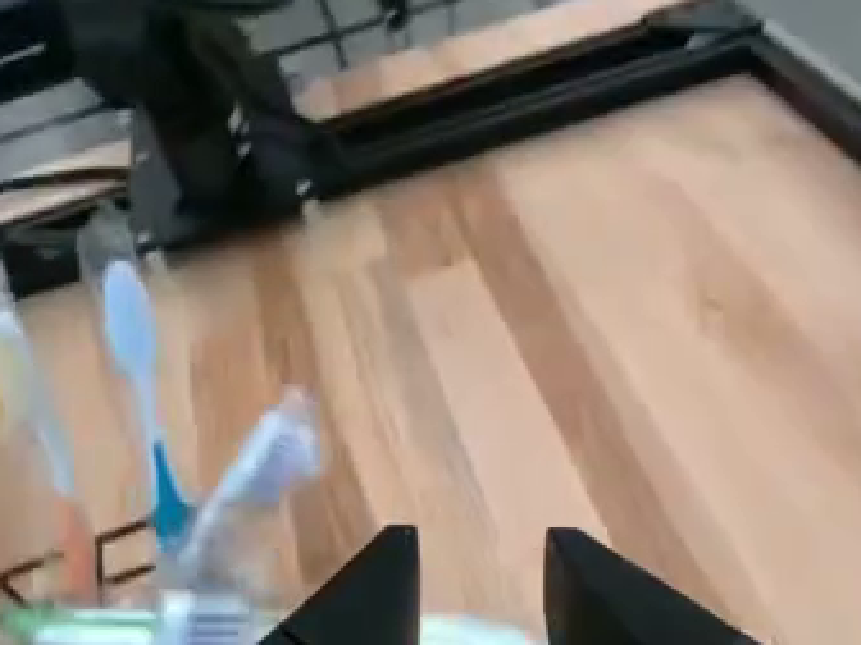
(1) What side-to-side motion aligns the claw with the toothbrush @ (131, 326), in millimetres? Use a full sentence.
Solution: The left-right offset of the toothbrush @ (131, 326) with respect to the end effector is 86 mm left.
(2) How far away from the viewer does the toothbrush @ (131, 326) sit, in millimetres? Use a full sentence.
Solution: Seen from the camera, the toothbrush @ (131, 326) lies at a depth of 232 mm.
